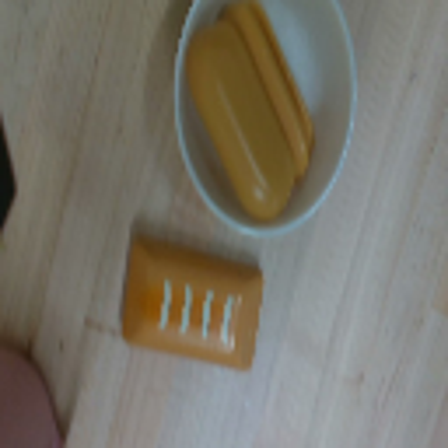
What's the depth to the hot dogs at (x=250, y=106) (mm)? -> 267
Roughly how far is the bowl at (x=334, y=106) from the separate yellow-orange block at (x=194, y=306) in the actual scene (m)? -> 0.139
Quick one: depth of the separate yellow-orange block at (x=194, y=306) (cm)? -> 29.0
